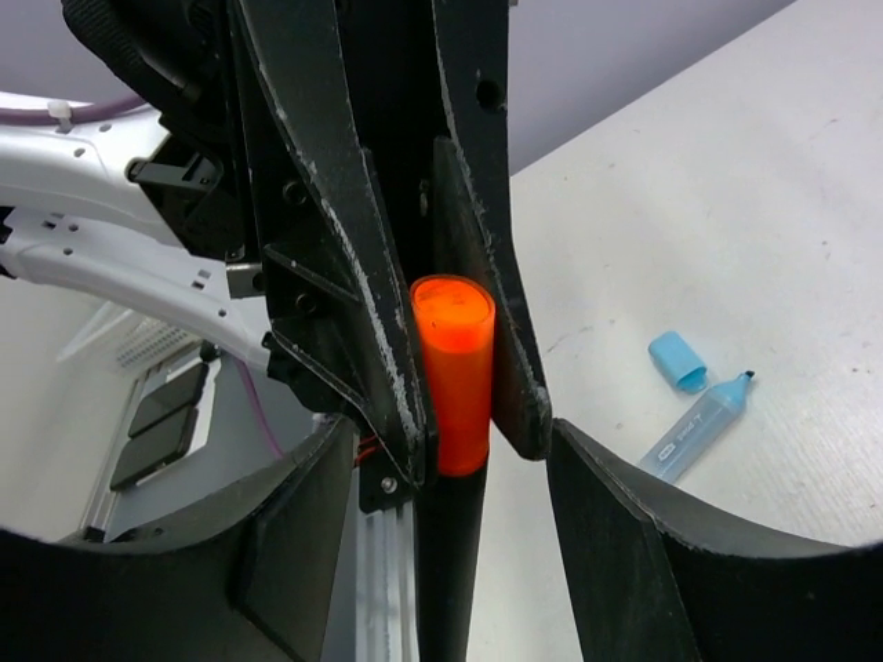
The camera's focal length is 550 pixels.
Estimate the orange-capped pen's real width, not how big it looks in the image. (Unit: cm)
Around 1.2 centimeters

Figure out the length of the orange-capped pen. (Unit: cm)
Around 3.9 centimeters

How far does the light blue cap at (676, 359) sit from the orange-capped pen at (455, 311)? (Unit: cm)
Around 31.1 centimeters

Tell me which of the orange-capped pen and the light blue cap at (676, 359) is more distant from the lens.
The light blue cap

